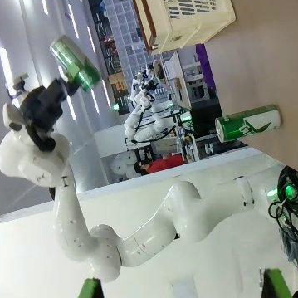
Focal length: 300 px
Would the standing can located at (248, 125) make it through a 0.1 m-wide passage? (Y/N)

Y

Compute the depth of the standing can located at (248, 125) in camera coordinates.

roughly 0.574 m

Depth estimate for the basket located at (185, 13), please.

roughly 0.609 m

